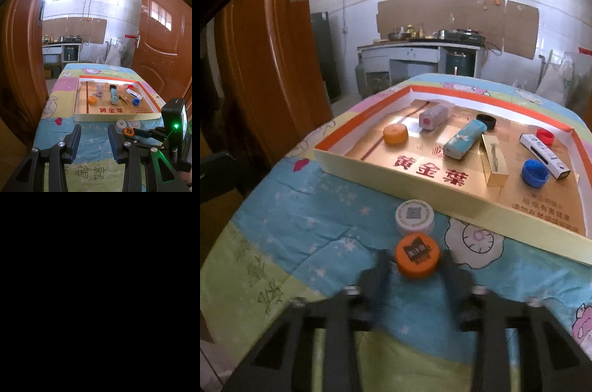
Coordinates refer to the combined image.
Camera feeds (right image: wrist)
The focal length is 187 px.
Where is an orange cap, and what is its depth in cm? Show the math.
Location: (417, 255)
Opposite edges: (417, 232), (417, 279)
Span in pixels = 279 - 232 = 47 px
Physical span ≈ 3.1 cm
Distance from the camera = focal length × physical span / span in pixels = 187 × 3.1 / 47 = 12.3 cm
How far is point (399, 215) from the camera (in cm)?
13.9
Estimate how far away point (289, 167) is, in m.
0.20
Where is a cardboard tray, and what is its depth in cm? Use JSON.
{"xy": [409, 185], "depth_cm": 14.1}
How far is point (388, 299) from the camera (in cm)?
11.1
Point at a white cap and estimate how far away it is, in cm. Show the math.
Location: (415, 216)
Opposite edges: (395, 218), (434, 216)
Span in pixels = √((434 - 395)² + (218 - 216)²) = 39 px
Physical span ≈ 2.9 cm
Distance from the camera = focal length × physical span / span in pixels = 187 × 2.9 / 39 = 13.9 cm
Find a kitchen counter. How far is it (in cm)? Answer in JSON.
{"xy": [418, 51], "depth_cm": 120.9}
